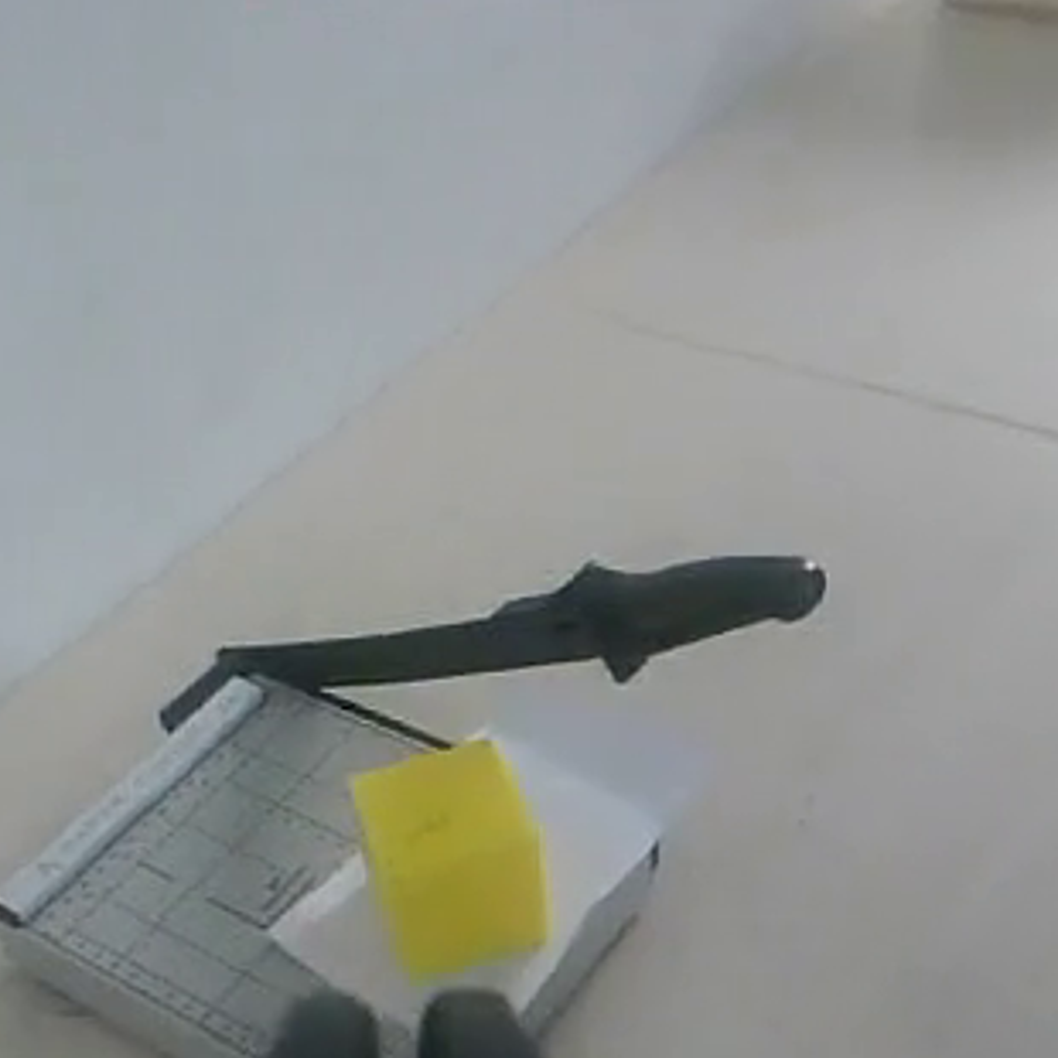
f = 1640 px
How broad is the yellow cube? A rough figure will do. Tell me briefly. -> Measured across, the yellow cube comes to 6 cm.
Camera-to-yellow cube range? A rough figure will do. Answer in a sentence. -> From the viewpoint of this photo, the yellow cube is 63 cm away.
